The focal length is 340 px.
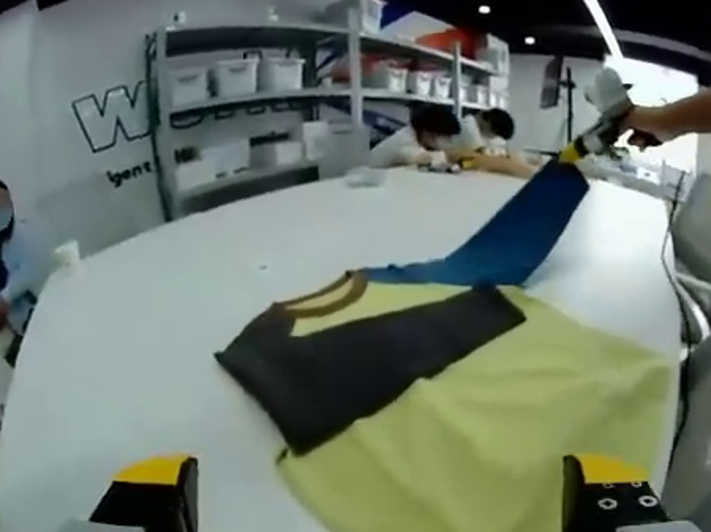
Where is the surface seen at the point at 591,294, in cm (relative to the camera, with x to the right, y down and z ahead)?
(34.3, 3.1, 40.2)

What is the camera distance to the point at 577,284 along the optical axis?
42.9 centimetres

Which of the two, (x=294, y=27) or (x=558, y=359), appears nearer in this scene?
(x=558, y=359)

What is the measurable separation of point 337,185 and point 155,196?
1828mm

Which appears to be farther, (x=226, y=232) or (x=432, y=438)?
(x=226, y=232)

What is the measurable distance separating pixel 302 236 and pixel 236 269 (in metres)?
0.173

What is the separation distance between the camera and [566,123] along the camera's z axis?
182.8 cm

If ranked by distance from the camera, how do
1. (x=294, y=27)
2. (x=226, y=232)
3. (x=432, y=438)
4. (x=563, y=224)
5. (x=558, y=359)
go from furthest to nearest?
(x=294, y=27)
(x=226, y=232)
(x=563, y=224)
(x=558, y=359)
(x=432, y=438)

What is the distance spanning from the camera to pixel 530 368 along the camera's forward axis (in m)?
0.280

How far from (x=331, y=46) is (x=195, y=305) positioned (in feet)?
10.272

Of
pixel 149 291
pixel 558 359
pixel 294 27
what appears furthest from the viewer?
pixel 294 27

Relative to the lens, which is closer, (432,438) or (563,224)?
(432,438)

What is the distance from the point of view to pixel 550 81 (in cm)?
172.6

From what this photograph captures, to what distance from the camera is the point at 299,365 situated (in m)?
0.304

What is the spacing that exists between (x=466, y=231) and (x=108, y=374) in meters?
0.657

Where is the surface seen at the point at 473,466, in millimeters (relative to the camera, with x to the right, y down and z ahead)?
(81, 138, 192)

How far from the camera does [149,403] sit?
0.267 metres

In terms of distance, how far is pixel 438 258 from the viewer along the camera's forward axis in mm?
530

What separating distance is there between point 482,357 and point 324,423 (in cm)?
16.7

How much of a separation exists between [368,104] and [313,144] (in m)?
1.290

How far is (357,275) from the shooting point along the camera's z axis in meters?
0.476

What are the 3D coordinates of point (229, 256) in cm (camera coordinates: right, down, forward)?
(-23.5, -2.2, 60.2)

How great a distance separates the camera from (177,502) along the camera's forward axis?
6.5cm
